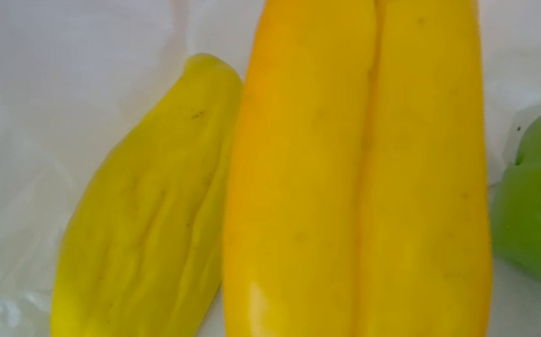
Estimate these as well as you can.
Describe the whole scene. Several items that look like fruit or vegetables, or models of them, lie on a whitish, slightly creased surface. A yellow one with a wrinkled surface is on the left, and a bigger orange-yellow one with a lengthwise groove is next to it. Part of a green item is visible at the right edge.
I'd like the distance from the camera to the long yellow fruit seen at <356, 188>. Tell me briefly. About 64 millimeters.
Compute the depth of the surface at <281, 230> in camera coordinates. Tell me briefly. Close to 64 millimeters.
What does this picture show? It shows a wrinkled yellow item that looks like produce beside a large, smooth orange-yellow one with a groove, with part of a green item at the right edge.
please estimate depth for the surface at <4, 235>
Tell me briefly. Somewhere near 219 millimeters.
distance from the long yellow fruit seen at <356, 188> to the surface at <295, 265>? Tell me briefly. That's roughly 14 millimeters.
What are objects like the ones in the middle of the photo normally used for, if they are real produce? They would normally be used as food.
